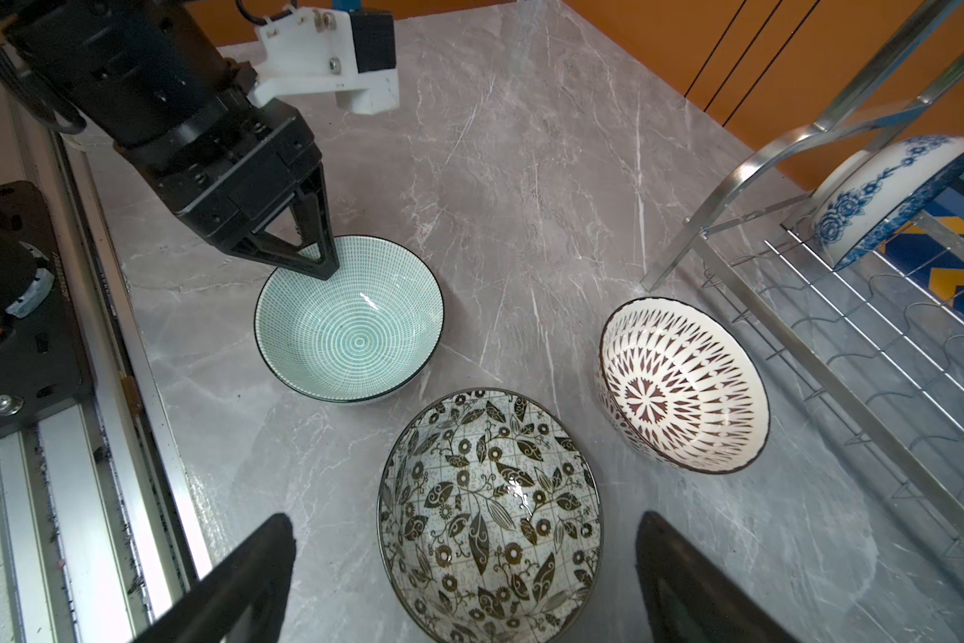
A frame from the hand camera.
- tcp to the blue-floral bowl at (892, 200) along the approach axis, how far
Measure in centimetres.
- Approximately 23.6 cm.
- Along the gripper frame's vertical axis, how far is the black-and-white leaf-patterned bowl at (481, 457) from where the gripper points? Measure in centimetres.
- It's 9.7 cm down.
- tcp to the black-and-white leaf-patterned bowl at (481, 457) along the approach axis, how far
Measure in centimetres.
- Approximately 12.1 cm.
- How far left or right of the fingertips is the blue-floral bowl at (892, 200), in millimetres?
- Best guess: 330 mm right.
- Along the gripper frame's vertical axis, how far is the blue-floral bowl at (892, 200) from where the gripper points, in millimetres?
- Go 38 mm up.
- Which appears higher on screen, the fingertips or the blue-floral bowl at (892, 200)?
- The blue-floral bowl at (892, 200) is higher in the image.
